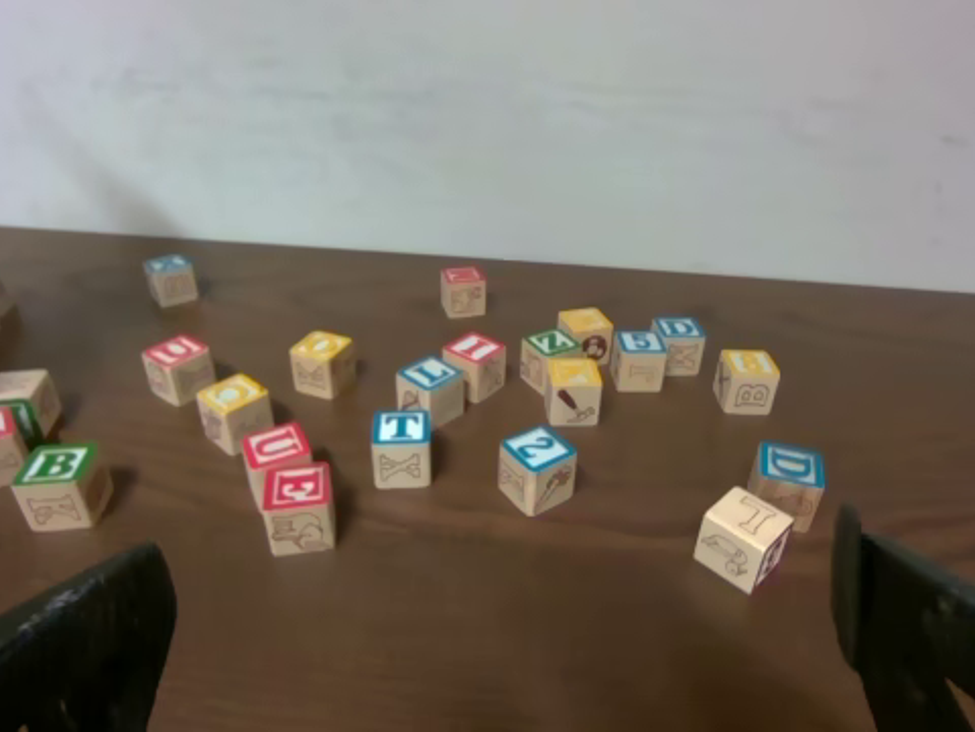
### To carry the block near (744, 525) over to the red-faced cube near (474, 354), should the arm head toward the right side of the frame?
no

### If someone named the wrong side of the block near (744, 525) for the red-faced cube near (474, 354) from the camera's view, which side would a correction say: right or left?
left

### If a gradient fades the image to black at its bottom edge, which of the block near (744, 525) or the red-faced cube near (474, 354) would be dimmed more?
the block

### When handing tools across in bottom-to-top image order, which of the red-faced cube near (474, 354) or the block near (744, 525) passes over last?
the red-faced cube

